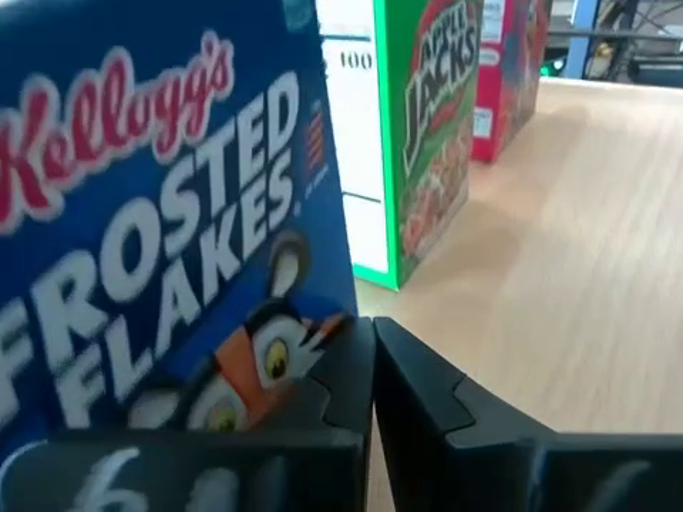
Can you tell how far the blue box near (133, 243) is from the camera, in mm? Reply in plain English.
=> In camera coordinates, the blue box near (133, 243) has a depth of 53 mm.
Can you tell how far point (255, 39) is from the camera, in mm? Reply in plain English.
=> In camera coordinates, point (255, 39) has a depth of 61 mm.
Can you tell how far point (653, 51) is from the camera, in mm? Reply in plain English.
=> In camera coordinates, point (653, 51) has a depth of 2205 mm.
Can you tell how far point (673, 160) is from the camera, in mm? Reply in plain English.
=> In camera coordinates, point (673, 160) has a depth of 223 mm.
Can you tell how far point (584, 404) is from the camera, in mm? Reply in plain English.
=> In camera coordinates, point (584, 404) has a depth of 133 mm.
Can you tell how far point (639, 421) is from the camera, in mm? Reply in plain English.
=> In camera coordinates, point (639, 421) has a depth of 127 mm.
